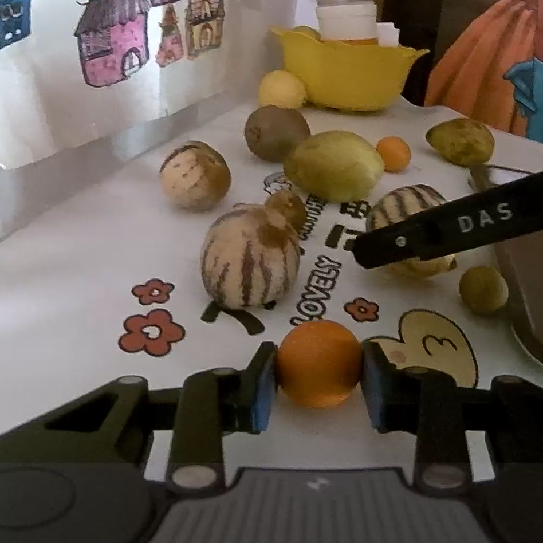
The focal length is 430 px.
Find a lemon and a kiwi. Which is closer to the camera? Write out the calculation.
Lemon: at (281, 90), depth ≈ 49.2 cm
Kiwi: at (275, 131), depth ≈ 35.1 cm
Depths: 35.1 < 49.2
Answer: kiwi
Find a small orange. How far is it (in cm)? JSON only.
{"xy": [319, 358], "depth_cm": 13.2}
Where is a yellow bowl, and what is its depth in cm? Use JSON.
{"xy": [345, 77], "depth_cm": 50.5}
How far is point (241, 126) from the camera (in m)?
0.45
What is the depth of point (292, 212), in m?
0.26
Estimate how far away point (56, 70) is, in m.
0.22
